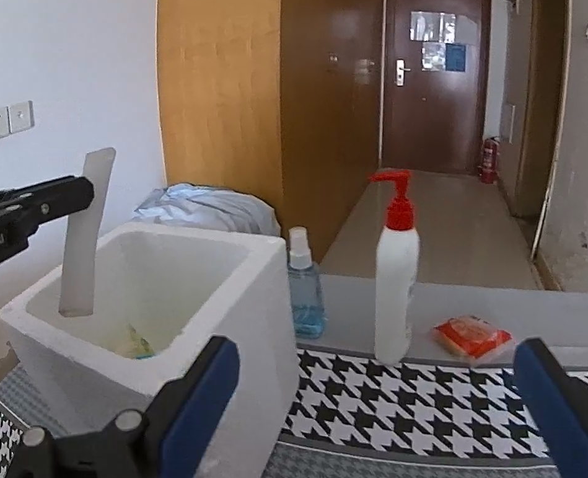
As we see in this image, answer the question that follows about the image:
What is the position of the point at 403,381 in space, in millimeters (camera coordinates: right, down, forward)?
(106, 145, 352)

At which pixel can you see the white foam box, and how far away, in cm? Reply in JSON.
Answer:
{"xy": [152, 311], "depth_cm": 35.7}

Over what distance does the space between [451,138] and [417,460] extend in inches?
145.23

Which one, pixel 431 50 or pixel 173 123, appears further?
pixel 431 50

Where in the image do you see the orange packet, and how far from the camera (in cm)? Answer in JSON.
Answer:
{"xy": [473, 337], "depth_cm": 36.4}

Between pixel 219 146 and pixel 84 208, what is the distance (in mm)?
1385

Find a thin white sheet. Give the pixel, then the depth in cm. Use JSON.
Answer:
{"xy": [87, 230], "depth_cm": 20.4}

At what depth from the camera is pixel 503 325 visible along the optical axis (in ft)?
1.326

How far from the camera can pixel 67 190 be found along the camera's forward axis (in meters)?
0.183

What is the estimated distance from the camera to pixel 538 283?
171.9 centimetres

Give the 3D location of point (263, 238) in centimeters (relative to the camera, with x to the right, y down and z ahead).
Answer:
(-2.5, 0.0, 30.6)

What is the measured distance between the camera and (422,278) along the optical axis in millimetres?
1899

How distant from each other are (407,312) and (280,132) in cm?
116.8

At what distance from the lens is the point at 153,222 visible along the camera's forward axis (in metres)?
1.428

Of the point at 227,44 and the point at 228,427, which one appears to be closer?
the point at 228,427

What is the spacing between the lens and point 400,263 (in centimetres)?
33.0

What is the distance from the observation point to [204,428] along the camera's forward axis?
0.089 meters

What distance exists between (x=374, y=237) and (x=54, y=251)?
1.840m

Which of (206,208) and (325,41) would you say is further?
(325,41)

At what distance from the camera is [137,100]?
1409mm
